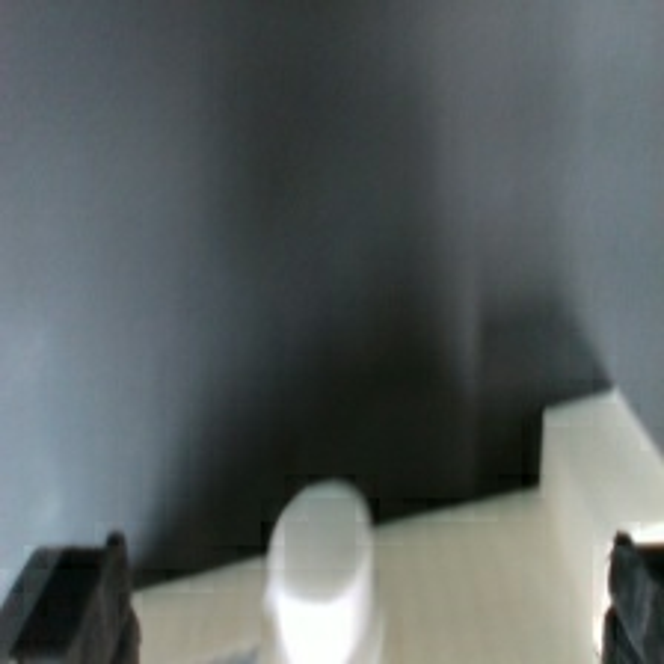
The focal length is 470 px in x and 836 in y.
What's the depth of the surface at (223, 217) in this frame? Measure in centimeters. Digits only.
11
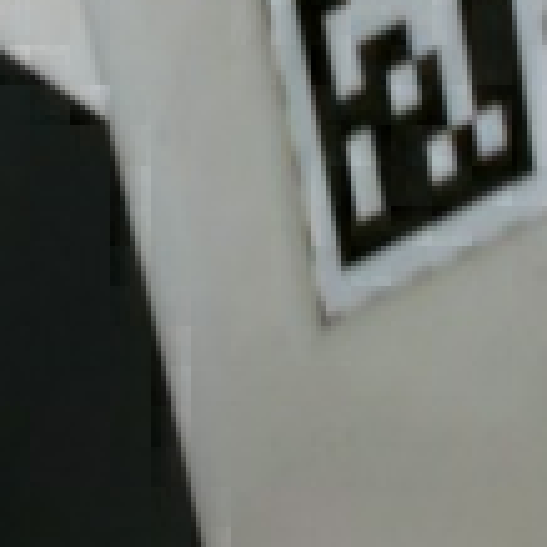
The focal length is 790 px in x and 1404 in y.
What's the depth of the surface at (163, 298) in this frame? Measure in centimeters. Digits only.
9
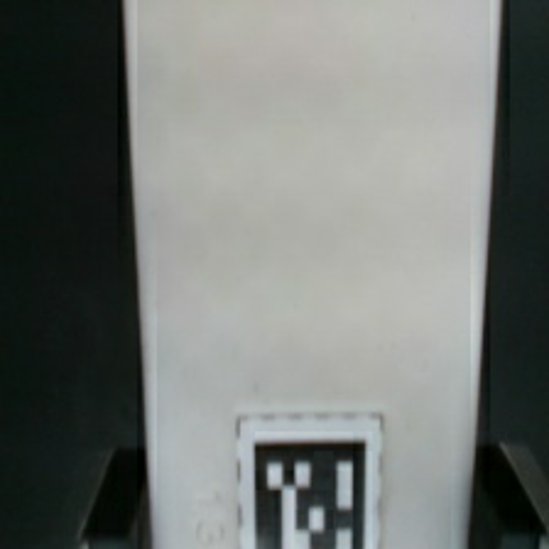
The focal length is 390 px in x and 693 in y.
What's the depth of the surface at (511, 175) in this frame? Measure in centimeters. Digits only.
23
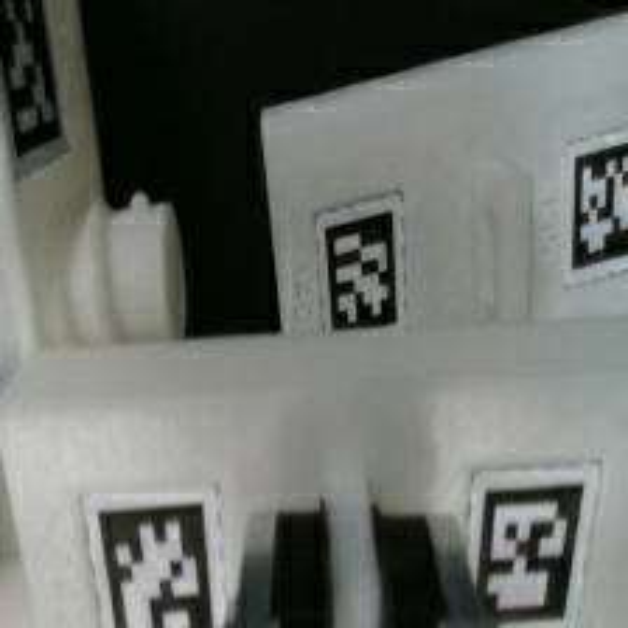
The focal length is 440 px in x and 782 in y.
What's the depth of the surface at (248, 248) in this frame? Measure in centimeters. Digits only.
14
